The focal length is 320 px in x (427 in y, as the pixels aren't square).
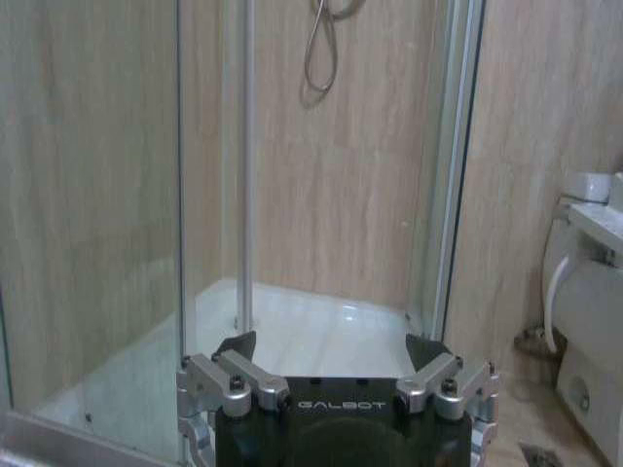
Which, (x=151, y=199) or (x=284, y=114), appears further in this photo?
(x=284, y=114)

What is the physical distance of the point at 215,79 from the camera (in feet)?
3.87

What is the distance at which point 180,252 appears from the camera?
0.50 m

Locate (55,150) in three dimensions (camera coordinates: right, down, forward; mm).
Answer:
(-440, -107, 528)

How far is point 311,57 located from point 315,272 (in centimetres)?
60.5

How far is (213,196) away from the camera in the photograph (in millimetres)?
1236

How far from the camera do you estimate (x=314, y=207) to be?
1227 mm

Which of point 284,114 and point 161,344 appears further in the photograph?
point 284,114

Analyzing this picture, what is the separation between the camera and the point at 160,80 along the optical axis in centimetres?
46.8

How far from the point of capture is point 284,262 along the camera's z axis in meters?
1.27

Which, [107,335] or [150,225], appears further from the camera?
[107,335]

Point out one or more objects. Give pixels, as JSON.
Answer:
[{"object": "glass door", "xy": [98, 196]}]

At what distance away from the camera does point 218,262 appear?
129.5 centimetres

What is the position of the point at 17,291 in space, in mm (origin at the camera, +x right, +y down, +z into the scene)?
(-510, 71, 533)

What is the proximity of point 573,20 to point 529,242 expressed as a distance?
1.784 feet

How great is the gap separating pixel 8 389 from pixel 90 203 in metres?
0.28

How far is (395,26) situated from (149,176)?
938 mm

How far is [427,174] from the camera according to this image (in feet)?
3.62
